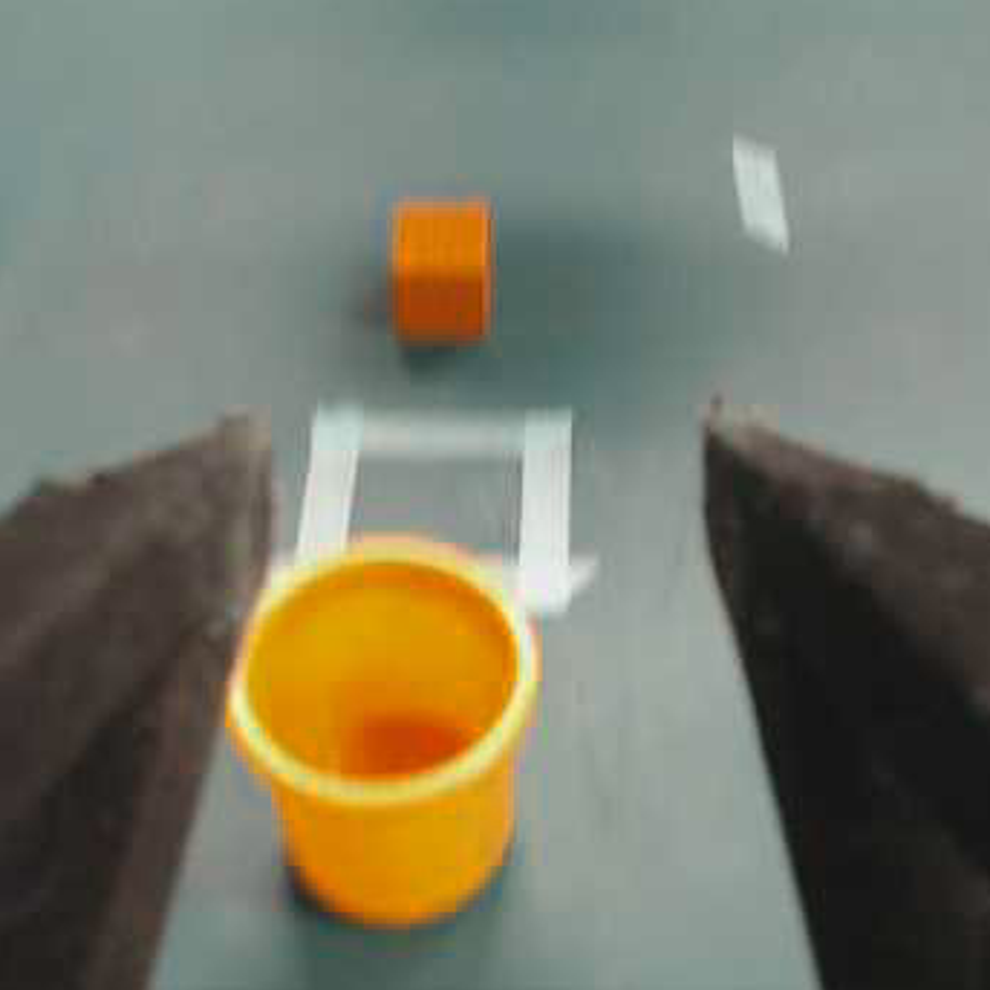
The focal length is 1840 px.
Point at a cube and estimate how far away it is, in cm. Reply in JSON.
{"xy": [440, 266], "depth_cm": 48.6}
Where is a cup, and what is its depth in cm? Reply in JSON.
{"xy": [385, 728], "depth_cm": 38.6}
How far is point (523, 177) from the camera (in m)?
0.56
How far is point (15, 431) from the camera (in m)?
0.48
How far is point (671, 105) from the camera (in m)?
0.59
